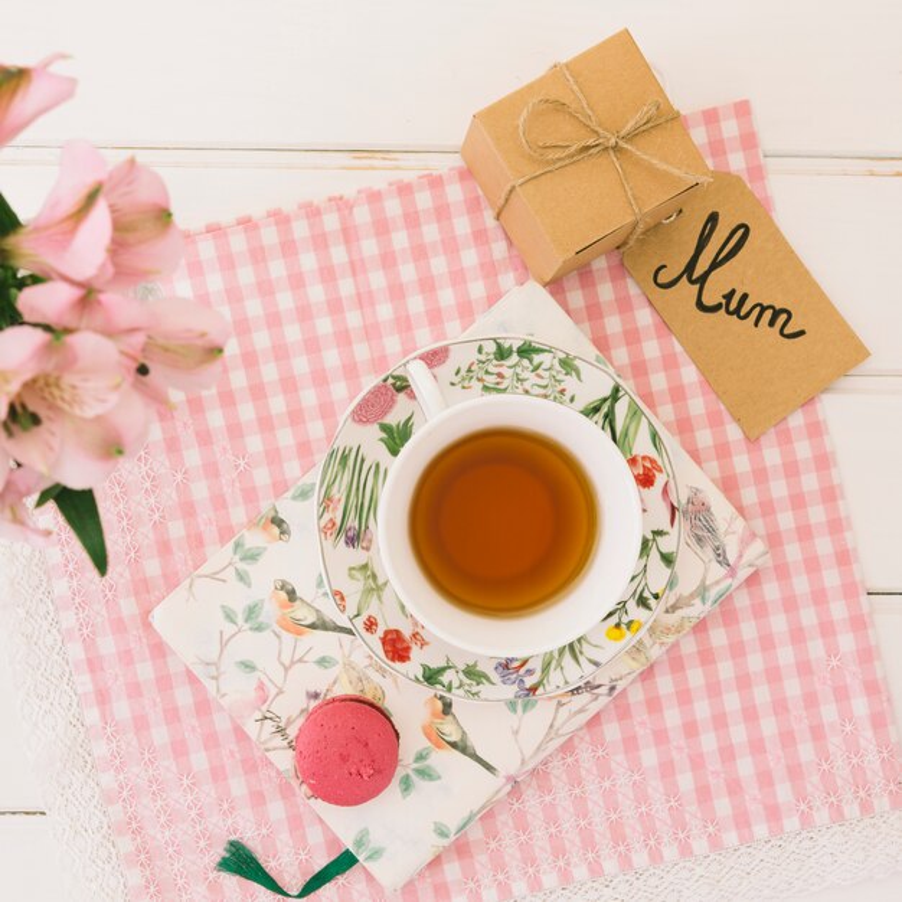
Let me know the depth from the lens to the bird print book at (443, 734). About 59.7 cm.
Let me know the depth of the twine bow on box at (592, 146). About 56.5 cm.
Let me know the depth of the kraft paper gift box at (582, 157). About 56.7 cm.
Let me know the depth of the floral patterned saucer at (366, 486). About 56.2 cm.
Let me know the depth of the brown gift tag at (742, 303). About 60.8 cm.
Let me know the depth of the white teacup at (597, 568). About 56.4 cm.
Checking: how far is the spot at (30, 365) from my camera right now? About 40.6 cm.
